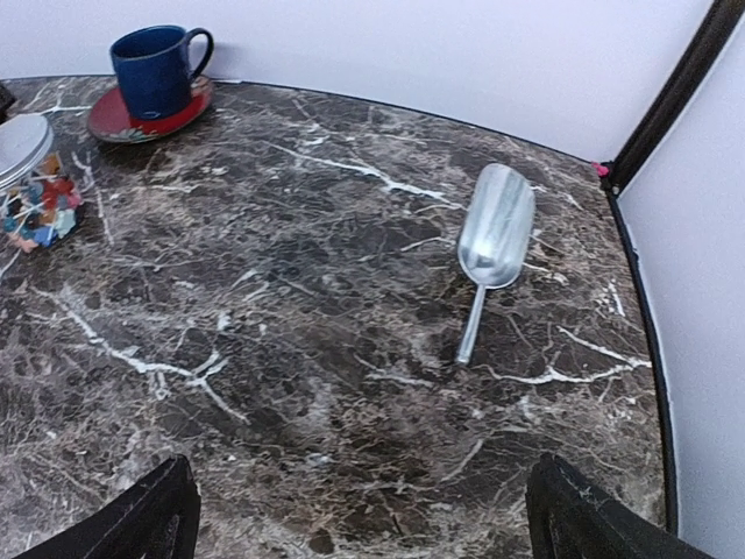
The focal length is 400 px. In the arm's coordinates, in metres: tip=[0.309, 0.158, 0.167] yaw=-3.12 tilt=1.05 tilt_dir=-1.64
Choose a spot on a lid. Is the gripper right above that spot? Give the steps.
Lid: pixel (27, 134)
Where the gripper would land: (325, 504)
Error right in the picture ≈ -0.267 m
Error up in the picture ≈ 0.220 m
Picture right, in the arm's axes = (cos(yaw), sin(yaw)) = (cos(-3.12), sin(-3.12)) = (-1.000, -0.022)
Picture up, in the arm's axes = (-sin(yaw), cos(yaw)) = (0.022, -1.000)
Move = error right * picture right + error up * picture up = -0.267 * (-1.000, -0.022) + 0.220 * (0.022, -1.000) = (0.272, -0.214) m
New position = tip + move = (0.309, 0.158) + (0.272, -0.214) = (0.581, -0.056) m
Length of the move = sqrt(0.272^2 + (-0.214)^2) = 0.346 m
Lined up (within 0.02 m)? 0.346 >= 0.02, so no
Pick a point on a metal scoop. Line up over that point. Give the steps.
Metal scoop: pixel (495, 235)
Where the gripper would land: (325, 504)
Error right in the picture ≈ 0.124 m
Error up in the picture ≈ 0.190 m
Picture right, in the arm's axes = (cos(yaw), sin(yaw)) = (cos(-3.12), sin(-3.12)) = (-1.000, -0.022)
Picture up, in the arm's axes = (-sin(yaw), cos(yaw)) = (0.022, -1.000)
Move = error right * picture right + error up * picture up = 0.124 * (-1.000, -0.022) + 0.190 * (0.022, -1.000) = (-0.120, -0.193) m
New position = tip + move = (0.309, 0.158) + (-0.120, -0.193) = (0.189, -0.035) m
Length of the move = sqrt((-0.120)^2 + (-0.193)^2) = 0.227 m
Already lined up (within 0.02 m)? 0.227 >= 0.02, so no
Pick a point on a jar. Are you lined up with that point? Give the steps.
Jar: pixel (42, 200)
Where the gripper would land: (325, 504)
Error right in the picture ≈ -0.257 m
Error up in the picture ≈ 0.192 m
Picture right, in the arm's axes = (cos(yaw), sin(yaw)) = (cos(-3.12), sin(-3.12)) = (-1.000, -0.022)
Picture up, in the arm's axes = (-sin(yaw), cos(yaw)) = (0.022, -1.000)
Move = error right * picture right + error up * picture up = -0.257 * (-1.000, -0.022) + 0.192 * (0.022, -1.000) = (0.261, -0.186) m
New position = tip + move = (0.309, 0.158) + (0.261, -0.186) = (0.570, -0.028) m
Length of the move = sqrt(0.261^2 + (-0.186)^2) = 0.320 m
Lined up (within 0.02 m)? 0.320 >= 0.02, so no
